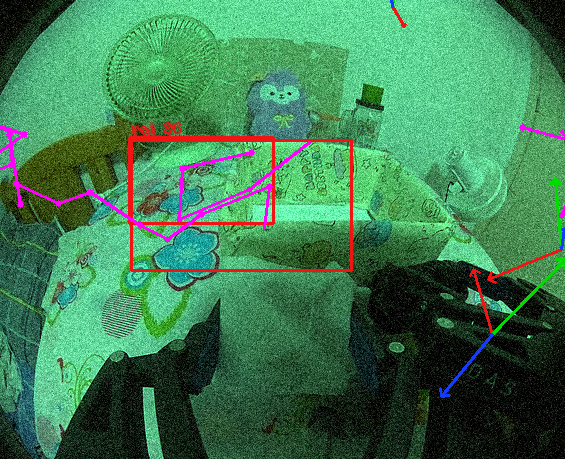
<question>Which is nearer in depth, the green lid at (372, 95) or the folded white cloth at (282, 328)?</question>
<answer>the folded white cloth</answer>
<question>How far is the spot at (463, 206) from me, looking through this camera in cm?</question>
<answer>56.7 centimetres</answer>
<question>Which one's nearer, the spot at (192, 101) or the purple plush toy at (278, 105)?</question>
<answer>the spot at (192, 101)</answer>
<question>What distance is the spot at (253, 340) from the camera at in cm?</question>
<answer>9.1 centimetres</answer>
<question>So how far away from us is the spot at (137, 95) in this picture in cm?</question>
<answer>23.2 centimetres</answer>
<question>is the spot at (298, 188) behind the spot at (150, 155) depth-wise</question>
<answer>nope</answer>
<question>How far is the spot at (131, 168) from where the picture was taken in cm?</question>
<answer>39.2 centimetres</answer>
